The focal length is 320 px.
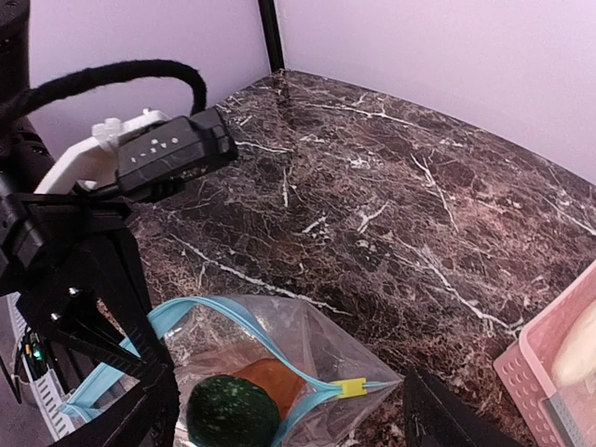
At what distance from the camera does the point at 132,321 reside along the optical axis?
0.434 feet

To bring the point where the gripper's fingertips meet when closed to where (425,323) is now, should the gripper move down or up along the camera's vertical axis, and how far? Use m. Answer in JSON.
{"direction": "down", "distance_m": 0.056}

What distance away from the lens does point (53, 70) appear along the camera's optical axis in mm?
428

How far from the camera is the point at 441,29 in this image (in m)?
0.479

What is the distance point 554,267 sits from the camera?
321mm

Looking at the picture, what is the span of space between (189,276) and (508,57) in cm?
63.4

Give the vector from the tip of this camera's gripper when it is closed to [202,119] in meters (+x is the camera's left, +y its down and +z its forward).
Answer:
(0.037, -0.095, 0.031)

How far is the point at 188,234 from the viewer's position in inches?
17.47

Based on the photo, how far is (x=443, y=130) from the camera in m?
0.530

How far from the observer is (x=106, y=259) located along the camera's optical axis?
0.427 feet

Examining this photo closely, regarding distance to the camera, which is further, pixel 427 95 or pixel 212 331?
pixel 427 95

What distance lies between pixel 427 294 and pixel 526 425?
190 mm

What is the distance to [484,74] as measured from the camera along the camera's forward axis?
477 millimetres

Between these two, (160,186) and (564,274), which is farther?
(564,274)

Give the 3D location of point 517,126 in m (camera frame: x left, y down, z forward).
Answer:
(-0.441, -0.190, 0.489)

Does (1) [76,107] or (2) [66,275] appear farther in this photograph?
(1) [76,107]

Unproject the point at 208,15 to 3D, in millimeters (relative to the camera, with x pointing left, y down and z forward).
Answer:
(190, -487, 619)

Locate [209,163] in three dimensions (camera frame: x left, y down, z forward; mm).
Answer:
(34, -26, 132)

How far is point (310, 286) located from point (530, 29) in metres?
0.549

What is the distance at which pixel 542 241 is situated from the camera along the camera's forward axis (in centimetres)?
34.9

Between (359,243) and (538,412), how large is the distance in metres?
0.285

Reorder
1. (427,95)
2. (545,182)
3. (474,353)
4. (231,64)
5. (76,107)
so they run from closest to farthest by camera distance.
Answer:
(474,353), (545,182), (76,107), (427,95), (231,64)

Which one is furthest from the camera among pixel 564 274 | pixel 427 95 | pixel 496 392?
pixel 427 95

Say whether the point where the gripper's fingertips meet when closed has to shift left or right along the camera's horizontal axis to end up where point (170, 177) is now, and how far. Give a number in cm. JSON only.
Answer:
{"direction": "left", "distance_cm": 5.1}

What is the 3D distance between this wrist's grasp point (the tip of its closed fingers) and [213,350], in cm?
26.1

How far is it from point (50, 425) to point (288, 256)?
38.5 centimetres

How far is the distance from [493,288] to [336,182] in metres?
0.268
